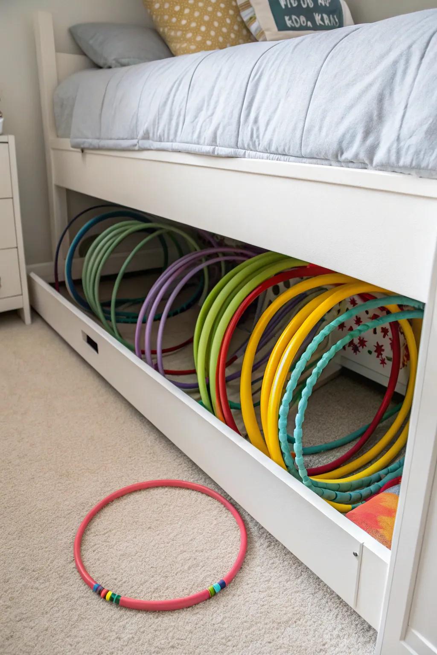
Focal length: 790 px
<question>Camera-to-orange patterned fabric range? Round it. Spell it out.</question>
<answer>two hundred thirty-five centimetres</answer>
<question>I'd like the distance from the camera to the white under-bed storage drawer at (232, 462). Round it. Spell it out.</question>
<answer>two hundred sixty-five centimetres</answer>
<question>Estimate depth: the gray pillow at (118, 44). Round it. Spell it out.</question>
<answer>four hundred six centimetres</answer>
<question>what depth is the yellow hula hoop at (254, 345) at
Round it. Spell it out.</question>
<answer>two hundred seventy-two centimetres</answer>
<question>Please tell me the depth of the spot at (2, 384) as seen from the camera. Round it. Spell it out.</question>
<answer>three hundred fifty-one centimetres</answer>
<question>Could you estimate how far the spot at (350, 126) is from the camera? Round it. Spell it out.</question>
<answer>two hundred twenty-three centimetres</answer>
